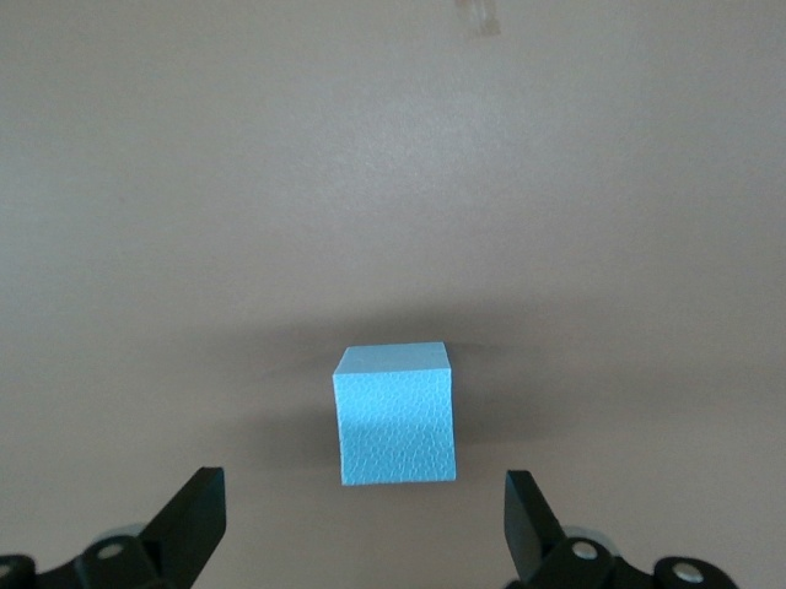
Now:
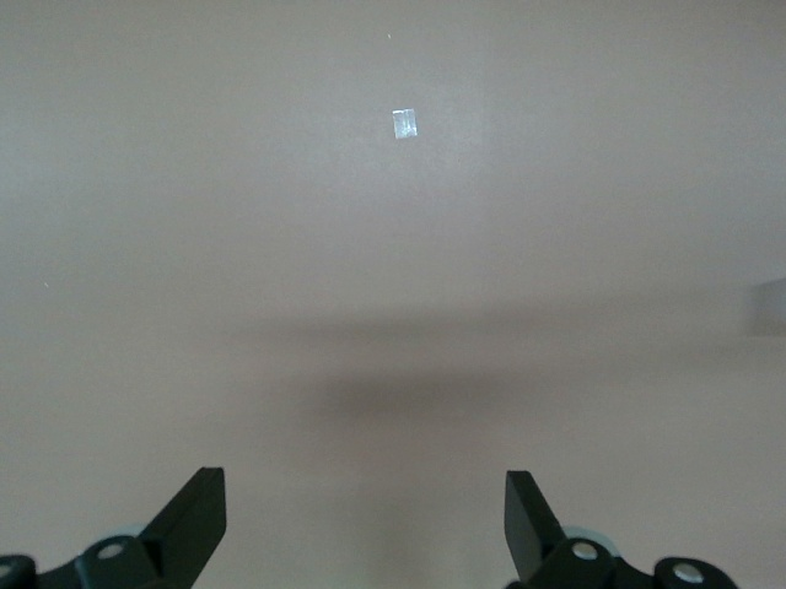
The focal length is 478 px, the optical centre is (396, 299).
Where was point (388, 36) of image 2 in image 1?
out of view
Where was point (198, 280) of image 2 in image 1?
[103, 378]
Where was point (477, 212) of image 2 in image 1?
[637, 196]
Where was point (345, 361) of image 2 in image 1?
[400, 504]
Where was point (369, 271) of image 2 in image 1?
[432, 331]
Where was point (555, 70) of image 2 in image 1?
out of view
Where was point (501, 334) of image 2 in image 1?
[696, 425]
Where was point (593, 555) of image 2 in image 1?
on the gripper
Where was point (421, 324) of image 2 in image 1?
[541, 421]
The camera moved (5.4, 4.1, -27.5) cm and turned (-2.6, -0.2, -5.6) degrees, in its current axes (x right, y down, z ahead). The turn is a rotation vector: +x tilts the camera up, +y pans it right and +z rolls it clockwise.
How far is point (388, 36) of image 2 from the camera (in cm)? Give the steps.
In image 1: out of view, so can't triangulate
Depth by eye ≈ 51.0 cm
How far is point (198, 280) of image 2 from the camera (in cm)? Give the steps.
In image 1: (103, 378)
Lens distortion: small
Corrected for the turn = (103, 378) rotated by (2.6, 0.2, 5.6) degrees = (102, 327)
Parallax in x = 102 − 198 = -96 px
Pixels from centre = 102 − 396 = -294 px
Depth = (focal length × move right − pixels from centre × move ahead) / parallax = (478 × 5.4 − (-294) × (-27.5)) / (-96) = (2581.2 − 8085) / (-96) = -5503.8 / (-96) = 57.3 cm
